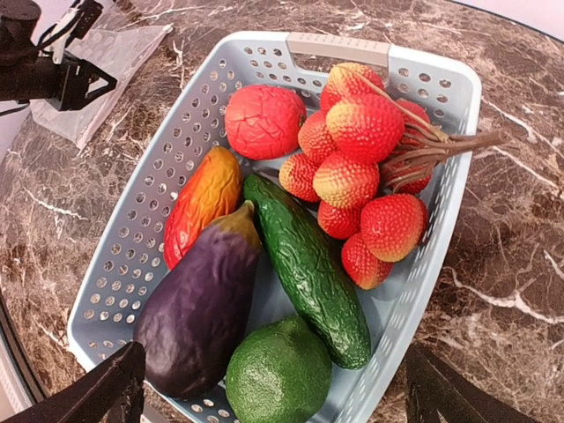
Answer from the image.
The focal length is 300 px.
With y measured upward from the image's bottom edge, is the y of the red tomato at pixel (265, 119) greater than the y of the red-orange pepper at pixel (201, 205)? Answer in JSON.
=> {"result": "yes"}
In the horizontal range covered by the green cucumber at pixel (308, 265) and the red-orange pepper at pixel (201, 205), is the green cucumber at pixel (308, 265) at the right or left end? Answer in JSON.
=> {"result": "right"}
